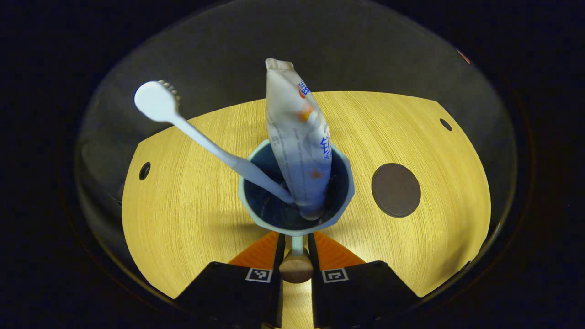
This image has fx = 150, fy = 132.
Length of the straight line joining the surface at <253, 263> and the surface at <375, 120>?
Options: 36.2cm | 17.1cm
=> 36.2cm
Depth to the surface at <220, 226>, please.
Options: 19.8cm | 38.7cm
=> 19.8cm
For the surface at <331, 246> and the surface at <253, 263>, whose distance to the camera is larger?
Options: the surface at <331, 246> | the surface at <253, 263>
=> the surface at <331, 246>
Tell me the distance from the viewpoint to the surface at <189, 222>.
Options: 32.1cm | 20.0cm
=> 20.0cm
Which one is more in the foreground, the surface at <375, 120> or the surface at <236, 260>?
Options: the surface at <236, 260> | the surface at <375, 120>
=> the surface at <236, 260>
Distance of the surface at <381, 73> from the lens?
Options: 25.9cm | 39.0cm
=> 25.9cm
